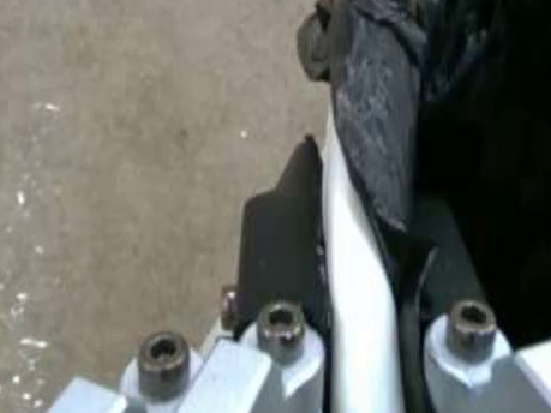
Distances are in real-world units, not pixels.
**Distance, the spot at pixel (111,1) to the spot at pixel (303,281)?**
Roughly 60.8 cm.

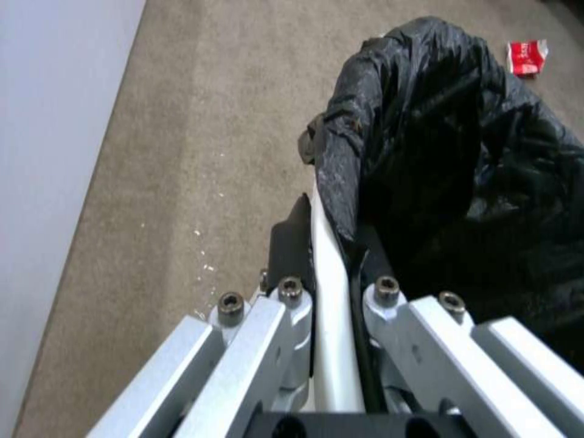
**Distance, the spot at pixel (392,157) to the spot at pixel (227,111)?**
Roughly 52.7 cm.

